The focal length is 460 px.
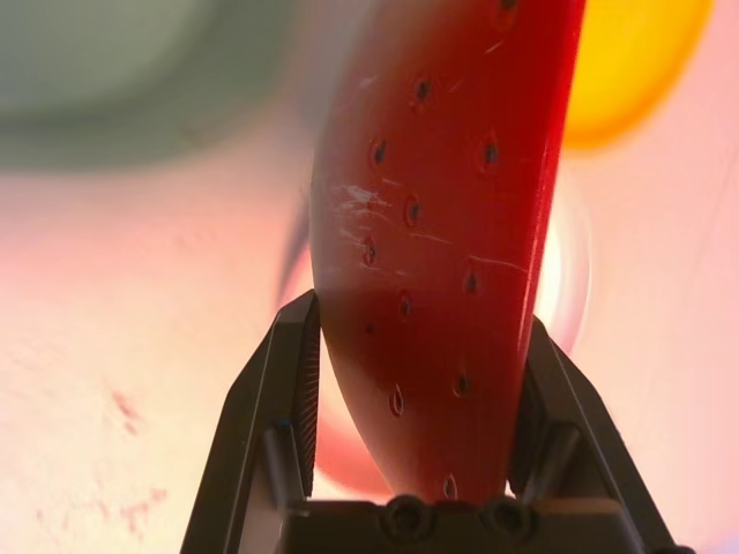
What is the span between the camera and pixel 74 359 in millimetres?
178

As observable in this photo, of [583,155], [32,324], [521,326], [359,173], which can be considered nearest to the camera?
[521,326]

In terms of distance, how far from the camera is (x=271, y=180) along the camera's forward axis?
0.628 feet

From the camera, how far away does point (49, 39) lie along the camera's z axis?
145 millimetres

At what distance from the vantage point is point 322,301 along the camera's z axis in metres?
0.12

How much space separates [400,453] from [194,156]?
0.440 ft

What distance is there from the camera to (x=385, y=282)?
0.10m

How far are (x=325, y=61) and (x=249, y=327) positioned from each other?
11.9 centimetres

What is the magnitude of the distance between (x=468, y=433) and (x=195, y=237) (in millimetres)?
139

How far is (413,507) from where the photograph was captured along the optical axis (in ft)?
0.20

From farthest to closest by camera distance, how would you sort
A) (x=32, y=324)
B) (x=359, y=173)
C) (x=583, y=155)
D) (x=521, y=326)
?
(x=583, y=155) > (x=32, y=324) > (x=359, y=173) > (x=521, y=326)

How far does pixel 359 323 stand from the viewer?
0.11 metres

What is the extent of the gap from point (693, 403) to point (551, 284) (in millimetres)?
227

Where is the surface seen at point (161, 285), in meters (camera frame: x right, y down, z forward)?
(-0.082, 0.004, 0.185)

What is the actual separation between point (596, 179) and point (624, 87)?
5.1 cm

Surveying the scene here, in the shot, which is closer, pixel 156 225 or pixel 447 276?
pixel 447 276

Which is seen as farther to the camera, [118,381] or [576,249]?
[576,249]

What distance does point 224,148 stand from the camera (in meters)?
0.18

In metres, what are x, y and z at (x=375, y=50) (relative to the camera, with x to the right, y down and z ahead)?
(0.003, -0.046, 0.092)

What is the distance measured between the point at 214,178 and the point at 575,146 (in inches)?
7.26

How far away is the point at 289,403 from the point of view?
0.08 m

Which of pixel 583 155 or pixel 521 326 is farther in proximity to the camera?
pixel 583 155

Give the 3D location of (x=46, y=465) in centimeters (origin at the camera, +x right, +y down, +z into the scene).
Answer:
(-13.1, 7.8, 18.6)
